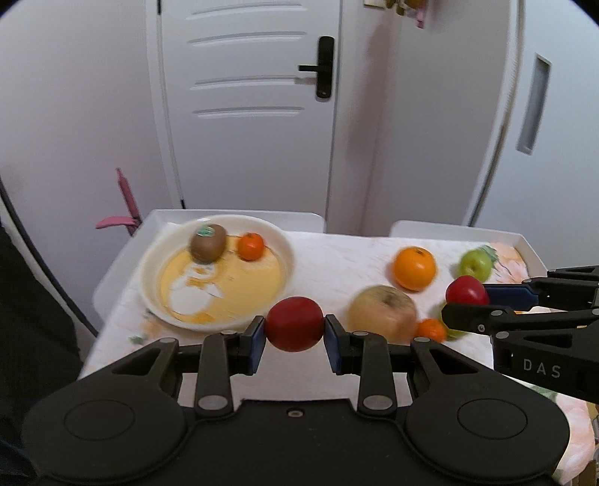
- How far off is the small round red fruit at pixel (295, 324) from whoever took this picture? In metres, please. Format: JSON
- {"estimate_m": 0.136}
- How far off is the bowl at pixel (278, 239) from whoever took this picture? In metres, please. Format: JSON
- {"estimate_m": 0.367}
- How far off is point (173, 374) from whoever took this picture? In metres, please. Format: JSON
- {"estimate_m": 0.081}
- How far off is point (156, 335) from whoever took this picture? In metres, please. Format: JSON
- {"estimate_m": 0.268}
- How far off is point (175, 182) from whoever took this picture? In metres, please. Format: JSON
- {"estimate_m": 1.253}
